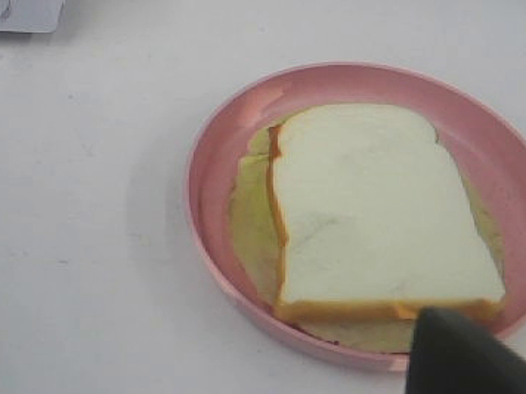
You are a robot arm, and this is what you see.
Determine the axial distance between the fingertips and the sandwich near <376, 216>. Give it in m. Around 0.24 m.
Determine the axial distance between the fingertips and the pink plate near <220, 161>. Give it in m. Around 0.32 m.
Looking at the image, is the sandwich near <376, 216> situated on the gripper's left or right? Right.
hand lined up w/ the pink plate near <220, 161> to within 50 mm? No.
